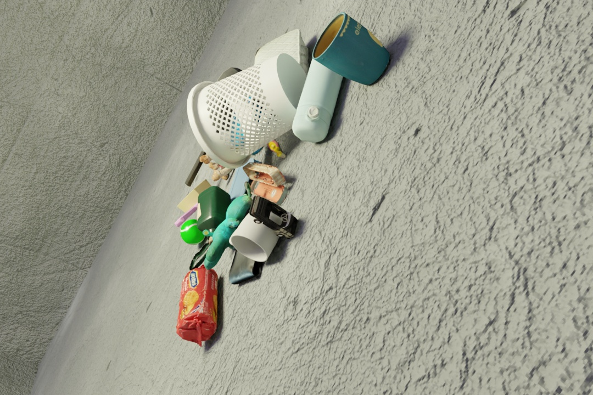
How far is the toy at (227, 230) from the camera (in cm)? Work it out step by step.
Edge pixels: (249, 188), (205, 267)
Real size across the line of sight ≈ 18.0 cm
Apparent size = √((249 - 205)² + (267 - 188)²) = 90 px
Focal length ≈ 500 px
Distance from the camera = focal length · real size / apparent size = 500 · 18.0 / 90 = 100.0 cm
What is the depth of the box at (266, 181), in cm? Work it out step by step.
Edge pixels: (243, 166), (289, 185)
Real size across the line of sight ≈ 10.0 cm
Apparent size = √((289 - 243)² + (185 - 166)²) = 50 px
Distance from the camera = focal length · real size / apparent size = 500 · 10.0 / 50 = 100.0 cm
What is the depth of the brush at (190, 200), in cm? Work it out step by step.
Edge pixels: (210, 185), (174, 223)
Real size across the line of sight ≈ 13.6 cm
Apparent size = √((210 - 174)² + (223 - 185)²) = 52 px
Distance from the camera = focal length · real size / apparent size = 500 · 13.6 / 52 = 130.8 cm
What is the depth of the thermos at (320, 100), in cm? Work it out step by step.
Edge pixels: (326, 67), (305, 141)
Real size across the line of sight ≈ 14.1 cm
Apparent size = √((326 - 305)² + (141 - 67)²) = 77 px
Distance from the camera = focal length · real size / apparent size = 500 · 14.1 / 77 = 91.6 cm
